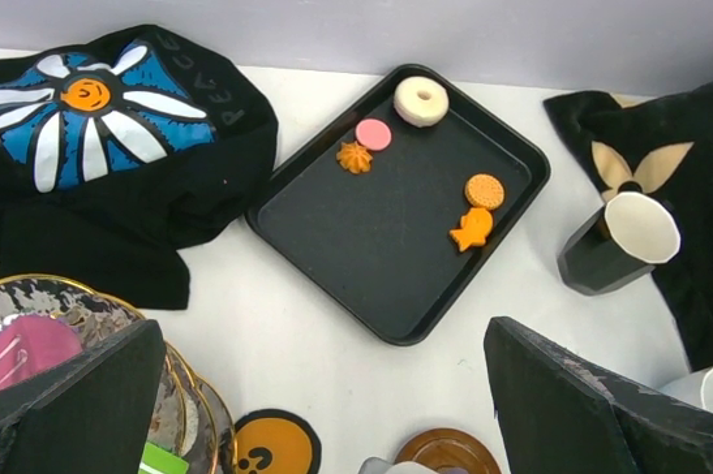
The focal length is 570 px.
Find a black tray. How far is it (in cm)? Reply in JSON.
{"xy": [357, 228], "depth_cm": 63.4}
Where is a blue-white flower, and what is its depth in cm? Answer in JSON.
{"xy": [89, 117], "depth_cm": 52.5}
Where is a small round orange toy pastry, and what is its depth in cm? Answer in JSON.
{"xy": [485, 192], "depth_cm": 67.8}
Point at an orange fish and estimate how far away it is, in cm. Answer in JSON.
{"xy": [469, 235], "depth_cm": 64.8}
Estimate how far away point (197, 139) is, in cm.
57.7
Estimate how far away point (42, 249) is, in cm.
52.8
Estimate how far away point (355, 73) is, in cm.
73.7
